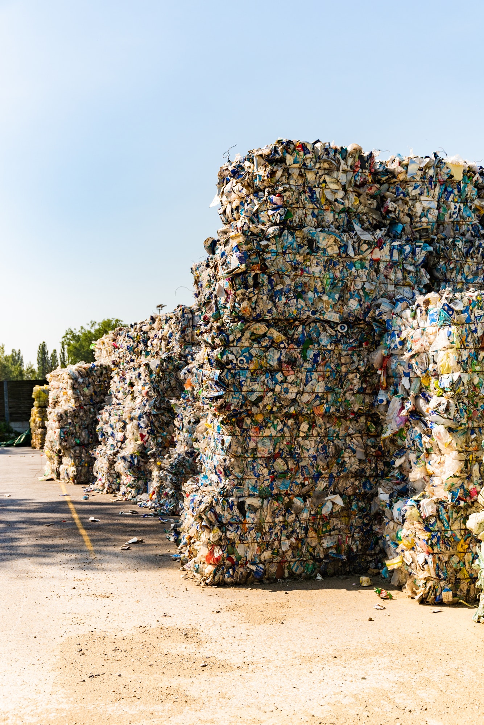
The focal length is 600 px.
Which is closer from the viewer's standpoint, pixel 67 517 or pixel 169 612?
pixel 169 612

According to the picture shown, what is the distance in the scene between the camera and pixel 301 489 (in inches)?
238

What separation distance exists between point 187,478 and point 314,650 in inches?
213

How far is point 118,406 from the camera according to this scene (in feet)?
40.7

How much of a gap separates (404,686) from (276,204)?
4.25m

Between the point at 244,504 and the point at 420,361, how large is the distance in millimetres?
2144

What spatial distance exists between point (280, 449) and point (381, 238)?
244cm

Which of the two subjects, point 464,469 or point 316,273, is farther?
point 316,273

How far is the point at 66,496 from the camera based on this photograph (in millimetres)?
11898

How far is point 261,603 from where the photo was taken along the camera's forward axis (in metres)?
5.32

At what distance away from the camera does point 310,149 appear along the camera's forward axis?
19.8ft

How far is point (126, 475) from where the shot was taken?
1141 centimetres

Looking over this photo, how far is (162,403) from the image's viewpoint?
10.6 m

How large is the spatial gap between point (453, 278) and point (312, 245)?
1.74 m

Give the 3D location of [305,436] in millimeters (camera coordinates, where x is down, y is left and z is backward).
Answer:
(753, -641, -6094)

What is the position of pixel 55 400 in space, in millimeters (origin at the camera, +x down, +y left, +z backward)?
(971, 4731, -15312)

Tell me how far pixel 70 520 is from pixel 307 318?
18.3ft

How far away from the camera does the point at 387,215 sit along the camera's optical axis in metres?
6.51

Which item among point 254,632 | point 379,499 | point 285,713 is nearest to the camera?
point 285,713

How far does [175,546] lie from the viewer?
7684 millimetres

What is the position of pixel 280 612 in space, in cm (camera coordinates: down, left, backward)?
(211, -33, -511)

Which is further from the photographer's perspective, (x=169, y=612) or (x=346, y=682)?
(x=169, y=612)

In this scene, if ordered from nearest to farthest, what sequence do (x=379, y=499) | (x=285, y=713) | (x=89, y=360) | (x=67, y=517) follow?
(x=285, y=713) → (x=379, y=499) → (x=67, y=517) → (x=89, y=360)
